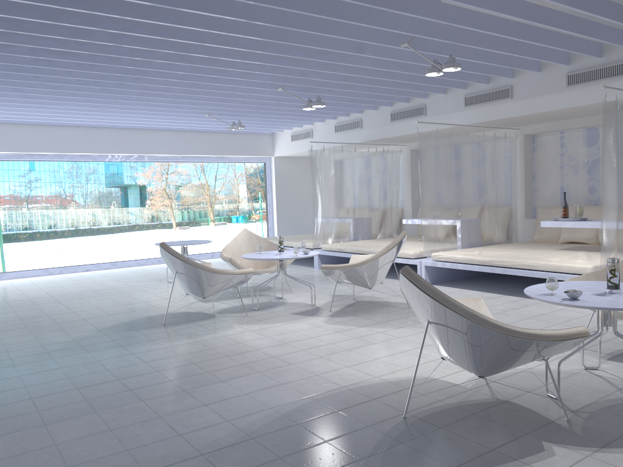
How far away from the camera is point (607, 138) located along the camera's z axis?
15.5ft

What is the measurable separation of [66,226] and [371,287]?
7.60 metres

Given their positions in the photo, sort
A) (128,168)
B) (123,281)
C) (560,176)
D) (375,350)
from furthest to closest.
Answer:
(128,168) → (123,281) → (560,176) → (375,350)

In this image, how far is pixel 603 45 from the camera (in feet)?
18.5

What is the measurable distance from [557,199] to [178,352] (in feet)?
18.7

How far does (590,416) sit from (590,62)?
4.45m

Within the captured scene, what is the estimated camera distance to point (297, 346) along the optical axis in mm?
4056

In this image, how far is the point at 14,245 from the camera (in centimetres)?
1005

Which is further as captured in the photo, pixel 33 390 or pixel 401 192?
pixel 401 192

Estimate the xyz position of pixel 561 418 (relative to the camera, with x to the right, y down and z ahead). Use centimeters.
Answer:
(121, 89, 261)

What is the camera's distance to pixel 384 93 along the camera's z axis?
7.19m

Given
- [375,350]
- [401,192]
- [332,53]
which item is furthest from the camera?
[401,192]

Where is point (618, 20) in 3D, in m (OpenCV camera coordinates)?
(2.52, -1.74, 4.43)

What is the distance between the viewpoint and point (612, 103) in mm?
4693

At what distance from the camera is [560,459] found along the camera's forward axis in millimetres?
2209

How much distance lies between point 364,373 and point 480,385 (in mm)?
704

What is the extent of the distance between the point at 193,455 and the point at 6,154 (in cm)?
781

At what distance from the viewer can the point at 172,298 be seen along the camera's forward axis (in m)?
6.32

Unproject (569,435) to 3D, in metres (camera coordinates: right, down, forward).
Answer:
(1.15, 0.91, 2.42)

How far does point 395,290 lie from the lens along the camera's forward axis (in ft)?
20.5

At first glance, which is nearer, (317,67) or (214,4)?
(214,4)

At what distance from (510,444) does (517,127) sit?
242 inches

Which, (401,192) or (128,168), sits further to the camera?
(128,168)
